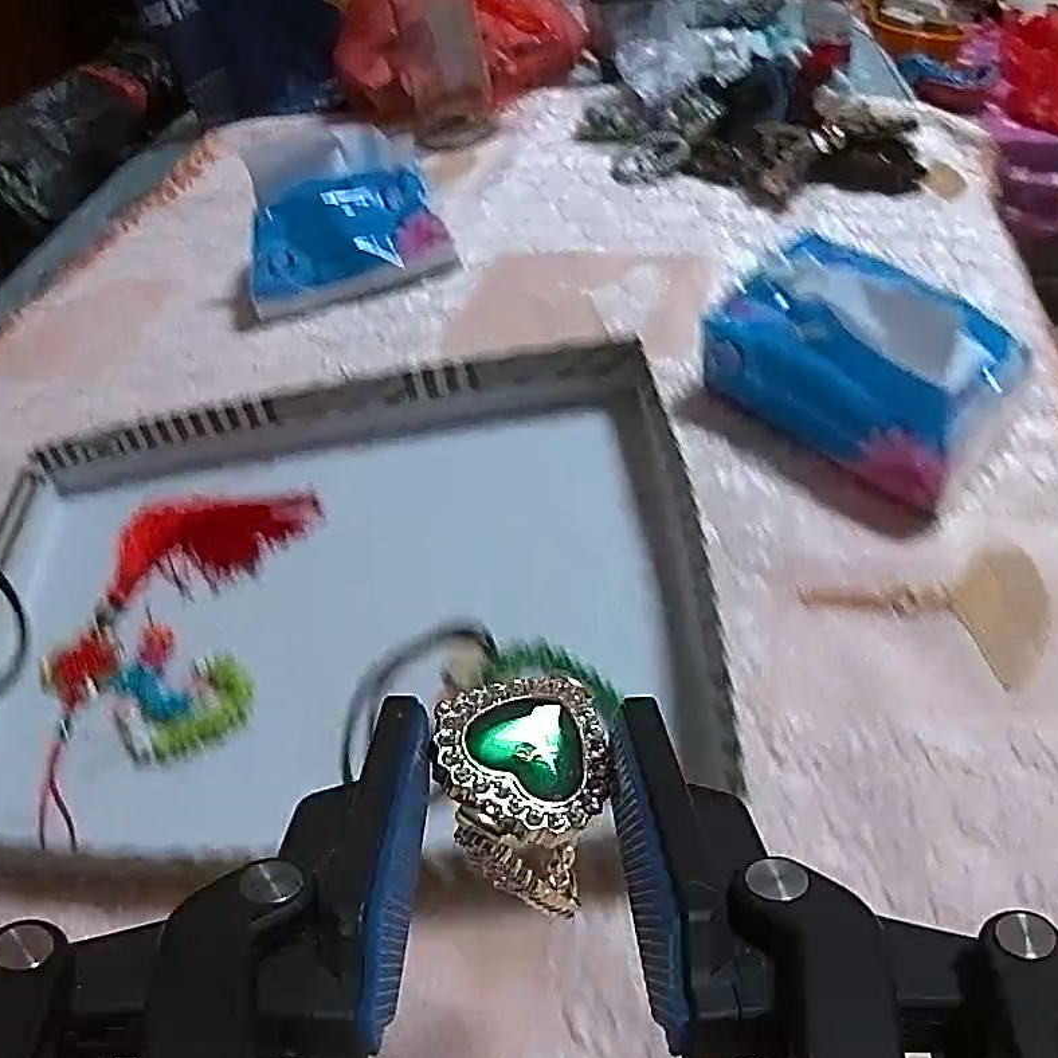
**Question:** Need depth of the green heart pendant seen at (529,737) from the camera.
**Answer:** 0.127 meters

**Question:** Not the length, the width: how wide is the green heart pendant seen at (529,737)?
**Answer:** 0.019 meters

